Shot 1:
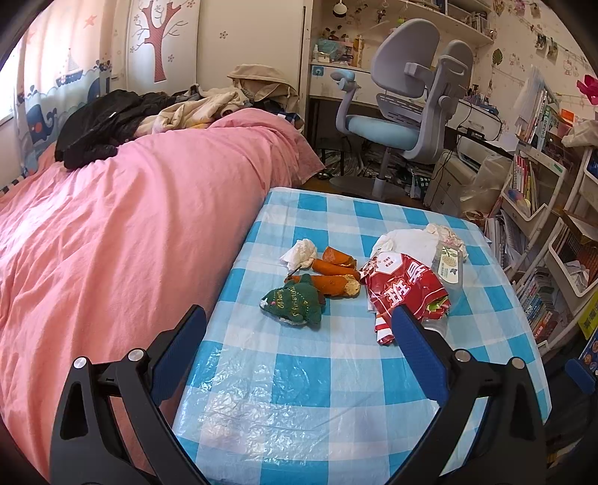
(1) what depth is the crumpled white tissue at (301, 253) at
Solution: About 31.4 centimeters
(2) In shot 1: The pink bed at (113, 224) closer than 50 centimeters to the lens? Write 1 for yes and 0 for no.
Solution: 1
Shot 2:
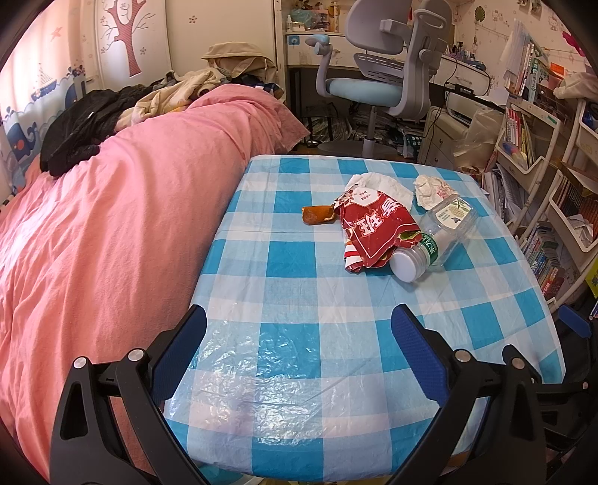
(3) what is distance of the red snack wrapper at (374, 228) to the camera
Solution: About 26.0 centimeters
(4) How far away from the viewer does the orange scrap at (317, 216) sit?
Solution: About 30.2 centimeters
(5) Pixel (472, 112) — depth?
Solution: About 72.5 centimeters
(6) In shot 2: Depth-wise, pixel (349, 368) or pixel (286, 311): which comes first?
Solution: Pixel (349, 368)
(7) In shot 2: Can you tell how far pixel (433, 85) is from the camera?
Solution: About 93.4 centimeters
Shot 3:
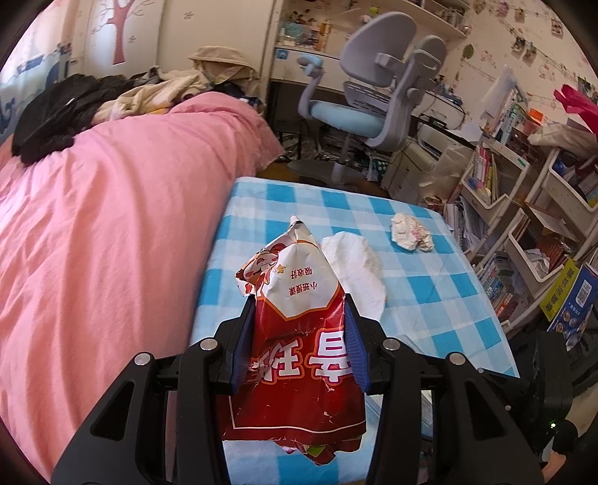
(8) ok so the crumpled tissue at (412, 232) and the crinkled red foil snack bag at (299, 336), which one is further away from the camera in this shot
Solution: The crumpled tissue
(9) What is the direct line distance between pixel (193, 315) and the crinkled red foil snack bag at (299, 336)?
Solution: About 18.3 centimeters
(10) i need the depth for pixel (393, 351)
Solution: About 7.0 centimeters
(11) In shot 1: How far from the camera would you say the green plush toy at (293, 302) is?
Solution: About 24.0 centimeters
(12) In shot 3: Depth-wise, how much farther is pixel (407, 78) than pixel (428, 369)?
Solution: About 43.1 centimeters
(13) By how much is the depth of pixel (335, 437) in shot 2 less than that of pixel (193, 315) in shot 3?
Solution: 10.1 centimeters
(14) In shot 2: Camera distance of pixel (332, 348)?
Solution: About 19.2 centimeters
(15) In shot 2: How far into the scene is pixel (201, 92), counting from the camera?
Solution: About 63.8 centimeters
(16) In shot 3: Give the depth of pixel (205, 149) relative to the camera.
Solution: About 42.0 centimeters
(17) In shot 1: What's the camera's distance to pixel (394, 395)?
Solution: About 18.0 centimeters
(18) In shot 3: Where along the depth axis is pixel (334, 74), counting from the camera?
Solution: About 95.8 centimeters
